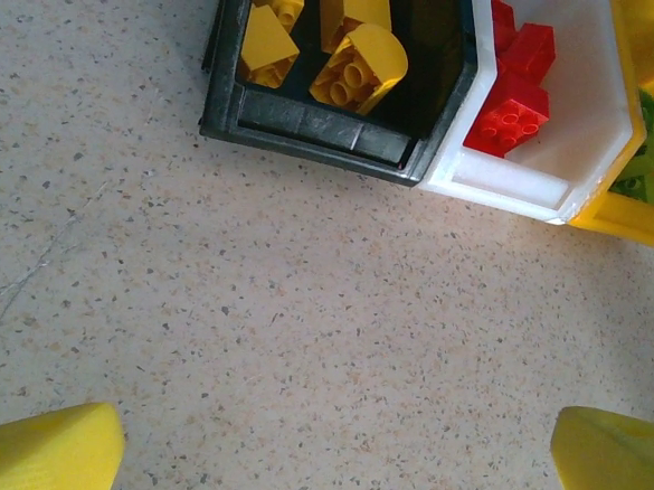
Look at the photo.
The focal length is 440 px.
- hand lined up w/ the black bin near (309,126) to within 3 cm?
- no
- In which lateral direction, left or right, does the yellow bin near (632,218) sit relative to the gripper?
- right
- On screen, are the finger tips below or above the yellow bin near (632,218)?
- below
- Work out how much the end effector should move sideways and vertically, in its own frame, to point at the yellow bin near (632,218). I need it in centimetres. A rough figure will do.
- right by 21 cm; down by 4 cm
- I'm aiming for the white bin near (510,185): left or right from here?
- right
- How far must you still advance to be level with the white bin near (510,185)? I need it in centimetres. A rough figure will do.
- 19 cm
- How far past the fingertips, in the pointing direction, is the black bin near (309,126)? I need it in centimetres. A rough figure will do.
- 15 cm
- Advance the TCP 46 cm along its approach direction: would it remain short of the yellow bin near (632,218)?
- no
